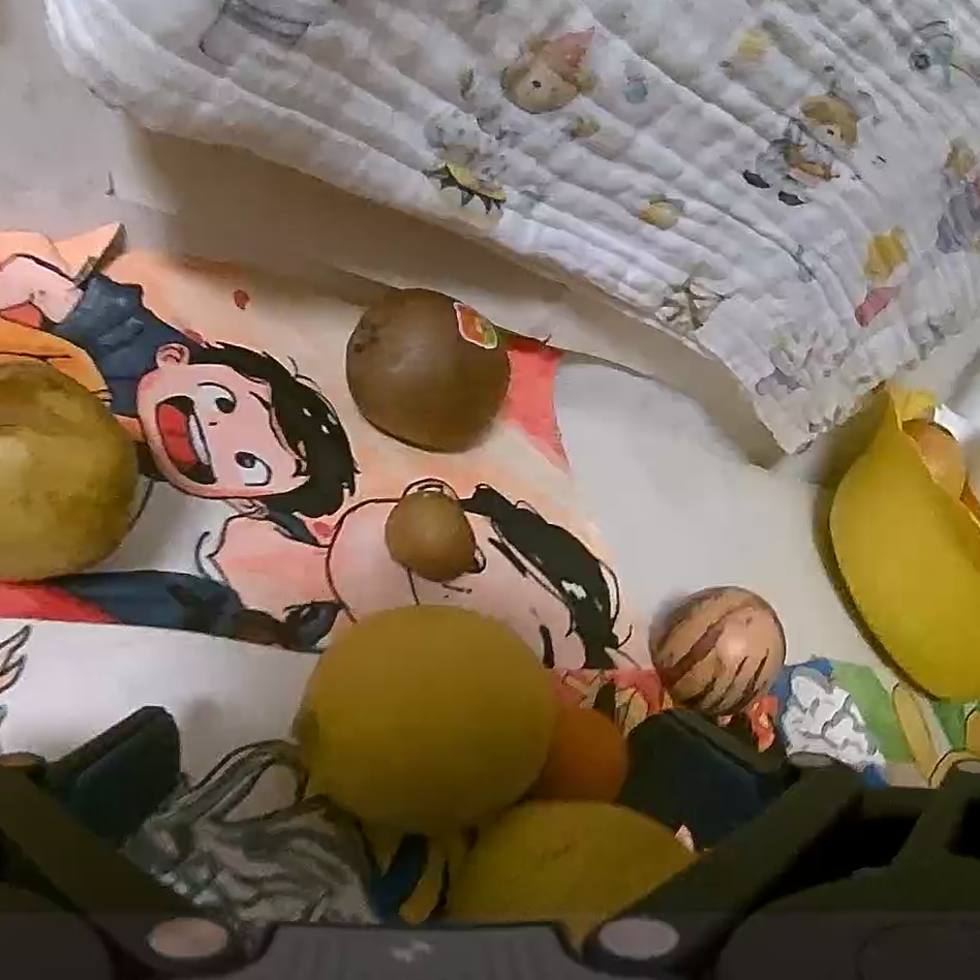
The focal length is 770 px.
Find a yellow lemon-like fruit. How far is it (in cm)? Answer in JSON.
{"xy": [428, 713], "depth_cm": 15.9}
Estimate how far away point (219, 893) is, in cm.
15.2
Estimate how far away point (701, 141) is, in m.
0.24
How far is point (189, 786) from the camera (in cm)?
16.5
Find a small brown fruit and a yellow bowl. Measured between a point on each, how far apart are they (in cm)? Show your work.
Small brown fruit: at (433, 532), depth ≈ 23.9 cm
Yellow bowl: at (924, 579), depth ≈ 33.8 cm
Difference in the image plane ≈ 26.3 cm
Depth difference = 33.8 − 23.9 = 9.9 cm
Distance = √(difference in the image plane² + depth difference²) = √(26.3² + 9.9²) = 28.1 cm
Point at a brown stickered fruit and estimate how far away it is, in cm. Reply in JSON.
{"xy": [428, 367], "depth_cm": 26.3}
